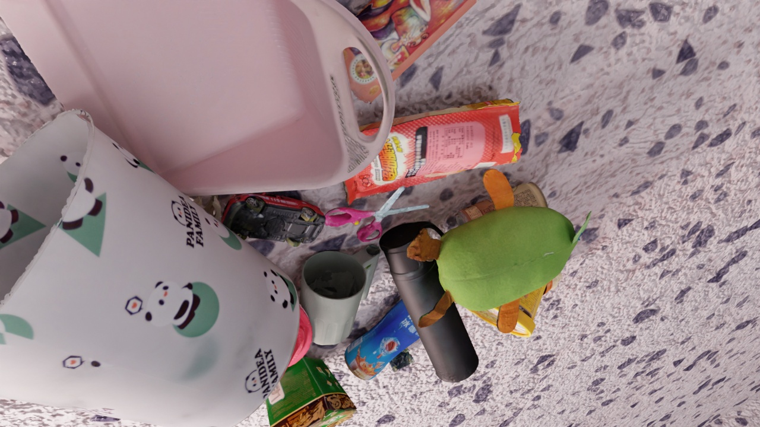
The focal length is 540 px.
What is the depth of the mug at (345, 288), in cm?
74.0
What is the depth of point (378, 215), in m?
0.673
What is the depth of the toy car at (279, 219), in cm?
62.0
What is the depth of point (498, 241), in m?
0.647
